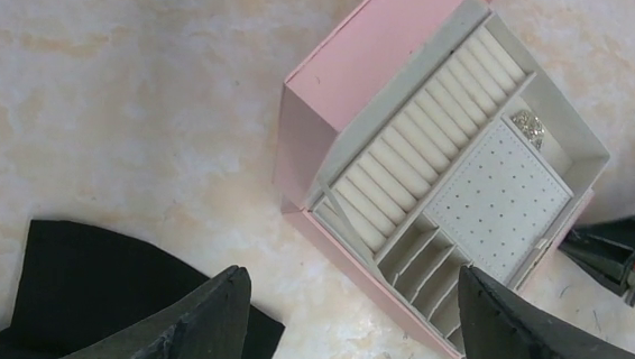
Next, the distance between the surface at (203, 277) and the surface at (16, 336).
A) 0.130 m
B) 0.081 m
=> A
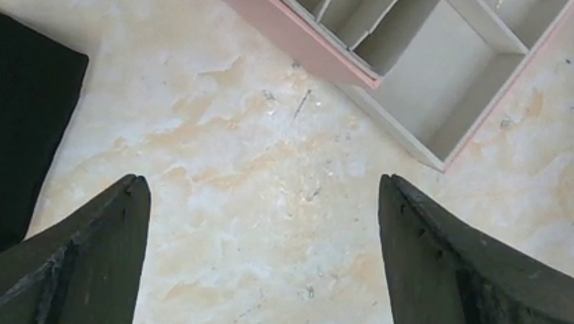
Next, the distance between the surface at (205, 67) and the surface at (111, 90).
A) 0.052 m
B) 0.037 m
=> A
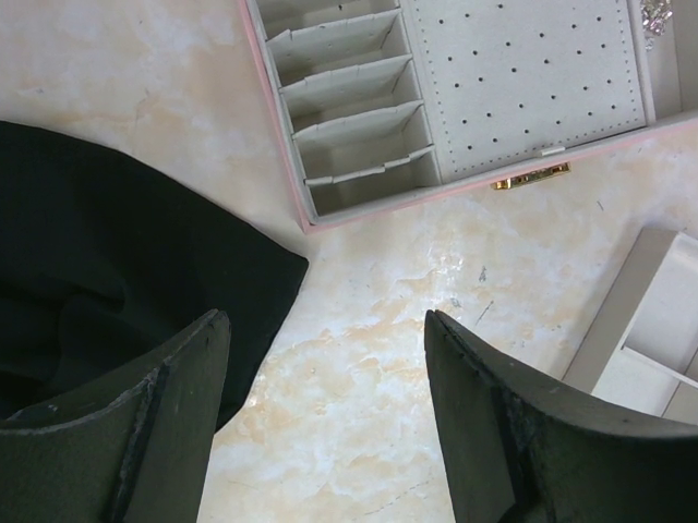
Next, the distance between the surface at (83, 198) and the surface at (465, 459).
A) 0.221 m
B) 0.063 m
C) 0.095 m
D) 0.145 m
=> A
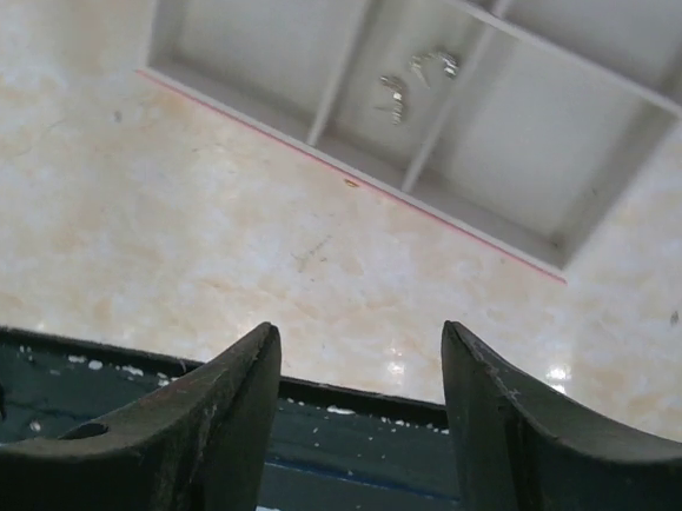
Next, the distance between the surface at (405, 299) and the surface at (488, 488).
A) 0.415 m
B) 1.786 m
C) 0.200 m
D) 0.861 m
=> C
